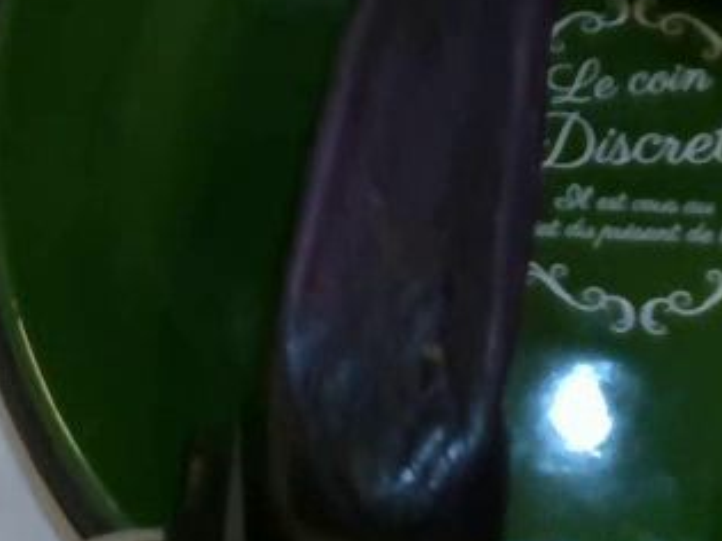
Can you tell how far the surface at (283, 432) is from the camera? 20.8 centimetres.
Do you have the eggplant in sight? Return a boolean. True
